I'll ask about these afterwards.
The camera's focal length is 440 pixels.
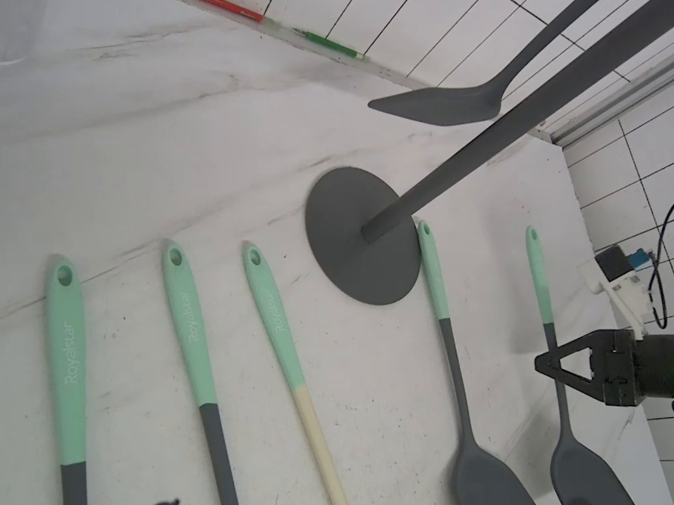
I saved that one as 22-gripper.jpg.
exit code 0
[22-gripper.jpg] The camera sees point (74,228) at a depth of 30.0 cm.
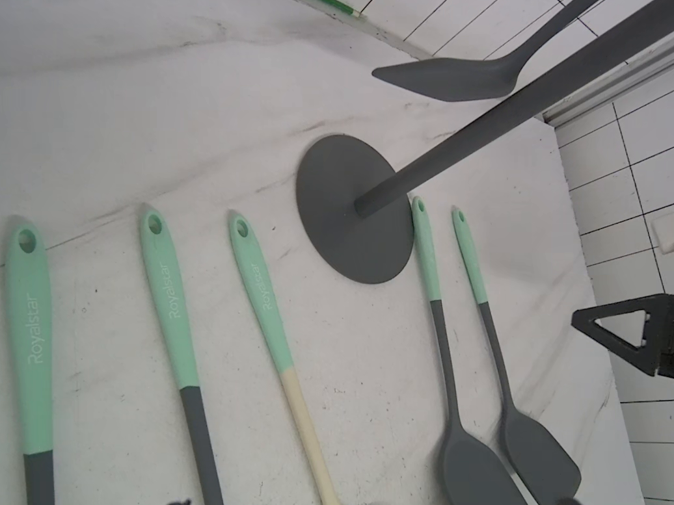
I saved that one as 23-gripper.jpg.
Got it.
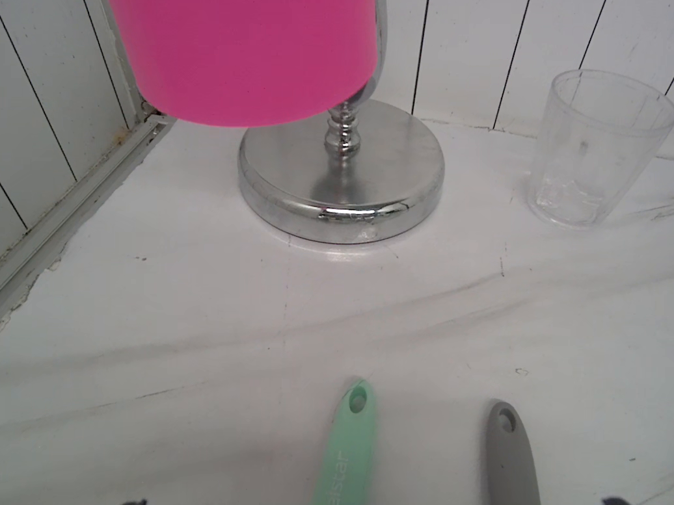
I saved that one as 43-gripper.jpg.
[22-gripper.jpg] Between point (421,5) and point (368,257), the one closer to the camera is point (368,257).
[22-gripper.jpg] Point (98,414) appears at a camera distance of 27.1 cm.
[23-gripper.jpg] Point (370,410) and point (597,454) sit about 41.9 cm from each other.
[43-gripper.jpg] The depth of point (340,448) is 17.8 cm.
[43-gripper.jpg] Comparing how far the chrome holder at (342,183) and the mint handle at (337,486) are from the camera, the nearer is the mint handle.
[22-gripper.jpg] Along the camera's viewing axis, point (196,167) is 36.4 cm out.
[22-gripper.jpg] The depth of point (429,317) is 45.6 cm.
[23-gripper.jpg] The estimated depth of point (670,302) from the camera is 35.2 cm.
